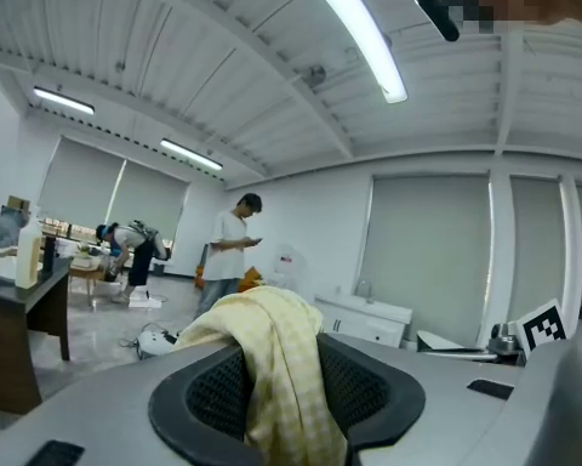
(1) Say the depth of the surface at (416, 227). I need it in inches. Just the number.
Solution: 80.1
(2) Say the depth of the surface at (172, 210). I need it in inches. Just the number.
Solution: 155.8
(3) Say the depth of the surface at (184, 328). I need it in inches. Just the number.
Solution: 71.0
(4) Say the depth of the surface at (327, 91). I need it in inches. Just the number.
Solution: 66.7
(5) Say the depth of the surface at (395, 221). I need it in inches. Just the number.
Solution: 87.1
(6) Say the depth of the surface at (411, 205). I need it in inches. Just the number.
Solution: 84.0
